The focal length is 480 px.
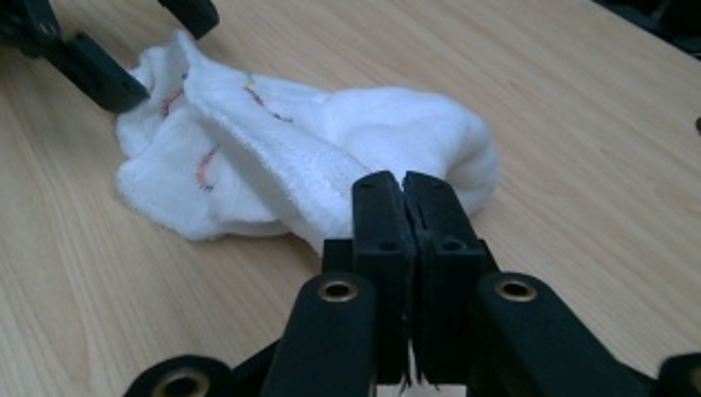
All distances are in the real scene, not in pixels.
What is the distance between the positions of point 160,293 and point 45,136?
4.45 inches

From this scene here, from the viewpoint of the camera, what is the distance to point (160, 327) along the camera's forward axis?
7.48 inches

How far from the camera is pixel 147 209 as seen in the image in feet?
0.722

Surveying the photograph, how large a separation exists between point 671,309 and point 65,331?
26.3 cm

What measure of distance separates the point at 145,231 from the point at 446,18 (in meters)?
0.281

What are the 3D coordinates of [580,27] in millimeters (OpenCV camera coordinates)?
(196, -146, 400)

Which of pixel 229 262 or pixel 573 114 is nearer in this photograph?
pixel 229 262

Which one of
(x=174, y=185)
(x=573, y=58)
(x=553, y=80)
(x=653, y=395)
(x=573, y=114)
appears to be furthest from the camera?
(x=573, y=58)

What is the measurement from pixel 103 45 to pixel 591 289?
30.8cm

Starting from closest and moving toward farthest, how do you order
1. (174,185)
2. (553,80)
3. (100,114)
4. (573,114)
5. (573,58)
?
(174,185), (100,114), (573,114), (553,80), (573,58)

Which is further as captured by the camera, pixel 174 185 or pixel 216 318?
pixel 174 185

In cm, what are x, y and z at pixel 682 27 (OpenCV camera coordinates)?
(132.5, -68.2, 185.9)

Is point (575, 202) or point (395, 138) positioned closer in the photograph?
point (395, 138)

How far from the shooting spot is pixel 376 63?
324 mm

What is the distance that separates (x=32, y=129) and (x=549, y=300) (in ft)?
0.867

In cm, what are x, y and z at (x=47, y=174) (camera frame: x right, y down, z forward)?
(-14.3, -1.2, 22.8)

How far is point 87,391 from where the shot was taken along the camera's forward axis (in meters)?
0.172

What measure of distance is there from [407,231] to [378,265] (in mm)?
13

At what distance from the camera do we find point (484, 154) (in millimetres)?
221

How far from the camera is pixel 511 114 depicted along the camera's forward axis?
30.9cm

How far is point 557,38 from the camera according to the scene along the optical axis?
38.3 centimetres

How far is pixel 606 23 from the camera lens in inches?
16.26

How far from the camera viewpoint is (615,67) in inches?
14.45
